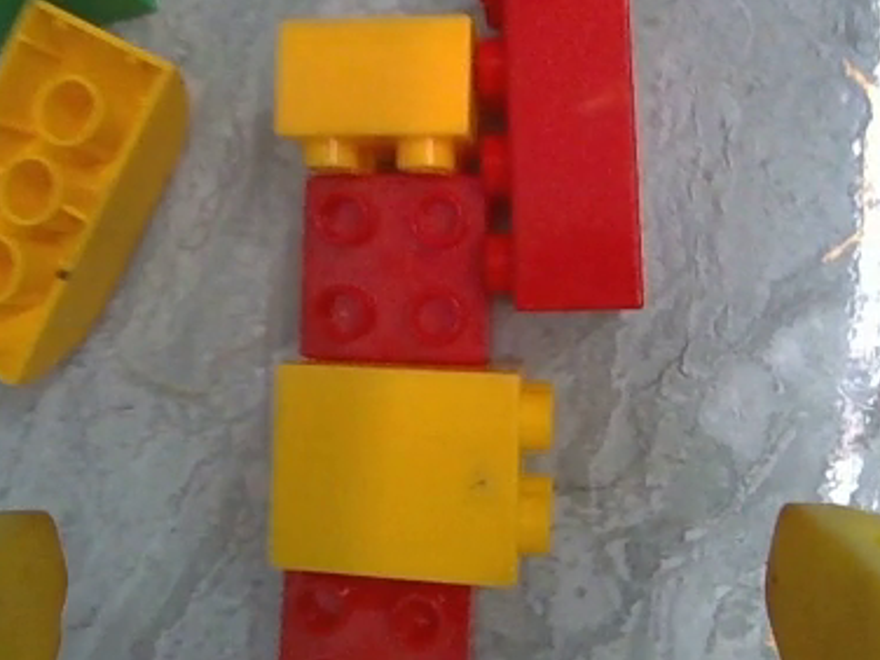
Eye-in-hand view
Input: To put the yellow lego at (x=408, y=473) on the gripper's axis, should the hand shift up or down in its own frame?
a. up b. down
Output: b
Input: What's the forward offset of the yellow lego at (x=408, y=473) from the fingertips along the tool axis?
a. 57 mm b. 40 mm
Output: b
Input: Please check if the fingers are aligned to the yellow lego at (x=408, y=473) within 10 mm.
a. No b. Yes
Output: a
